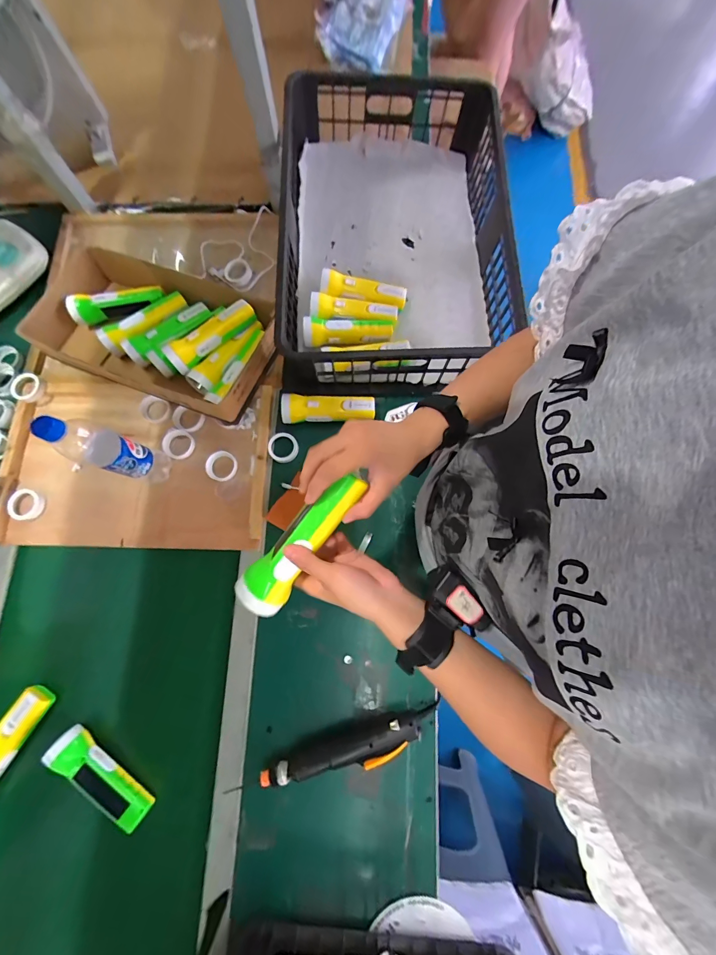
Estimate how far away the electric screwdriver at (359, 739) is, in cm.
51.9
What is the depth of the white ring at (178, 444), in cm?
63.3
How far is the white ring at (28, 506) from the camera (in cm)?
61.0
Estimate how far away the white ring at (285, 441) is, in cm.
63.0
